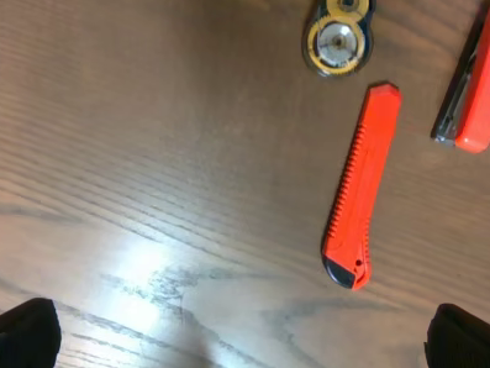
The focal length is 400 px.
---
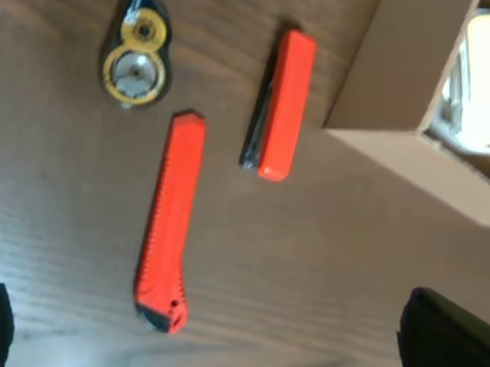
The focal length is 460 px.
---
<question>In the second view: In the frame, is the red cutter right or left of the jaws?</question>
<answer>left</answer>
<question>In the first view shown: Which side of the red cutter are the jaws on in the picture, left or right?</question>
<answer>left</answer>
